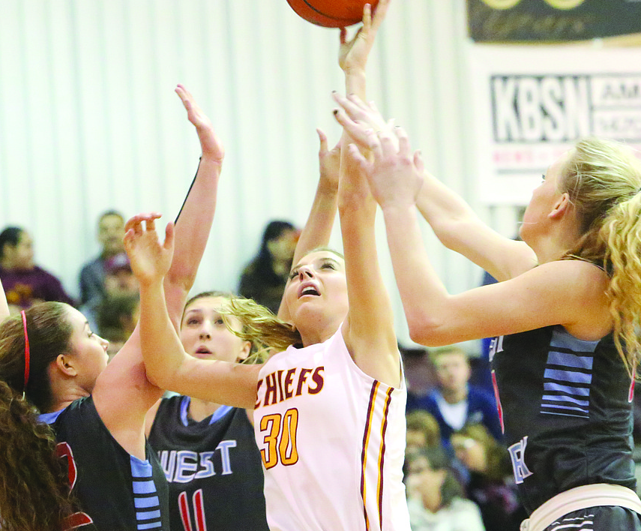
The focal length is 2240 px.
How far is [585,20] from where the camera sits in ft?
69.9

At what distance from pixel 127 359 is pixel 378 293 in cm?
88

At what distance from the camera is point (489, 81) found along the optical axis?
21034 mm

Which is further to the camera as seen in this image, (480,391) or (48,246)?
(48,246)

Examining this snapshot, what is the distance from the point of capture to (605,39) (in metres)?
21.4

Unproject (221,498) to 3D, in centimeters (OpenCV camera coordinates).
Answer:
(-36, 86, 825)

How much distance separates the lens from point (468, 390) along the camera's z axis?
16.2m

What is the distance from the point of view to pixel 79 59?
65.0ft

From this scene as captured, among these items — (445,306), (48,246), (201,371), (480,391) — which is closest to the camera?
(445,306)

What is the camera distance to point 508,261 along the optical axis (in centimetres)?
681

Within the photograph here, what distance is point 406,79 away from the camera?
20977mm

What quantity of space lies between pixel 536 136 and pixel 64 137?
4.44 m

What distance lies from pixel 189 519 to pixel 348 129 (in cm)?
287

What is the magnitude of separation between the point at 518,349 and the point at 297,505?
76 centimetres

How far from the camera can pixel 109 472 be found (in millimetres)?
6349

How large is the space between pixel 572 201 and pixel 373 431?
0.84 m

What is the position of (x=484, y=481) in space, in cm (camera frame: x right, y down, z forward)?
(108, 141, 1471)

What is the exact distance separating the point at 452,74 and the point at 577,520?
15595 millimetres

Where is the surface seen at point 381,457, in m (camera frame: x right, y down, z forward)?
(0.17, 0.53, 6.16)

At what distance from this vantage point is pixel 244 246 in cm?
1996

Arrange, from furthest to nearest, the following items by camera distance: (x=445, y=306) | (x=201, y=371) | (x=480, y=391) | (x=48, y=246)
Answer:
(x=48, y=246)
(x=480, y=391)
(x=201, y=371)
(x=445, y=306)

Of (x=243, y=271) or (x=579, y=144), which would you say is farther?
(x=243, y=271)

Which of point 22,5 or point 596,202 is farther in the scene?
point 22,5
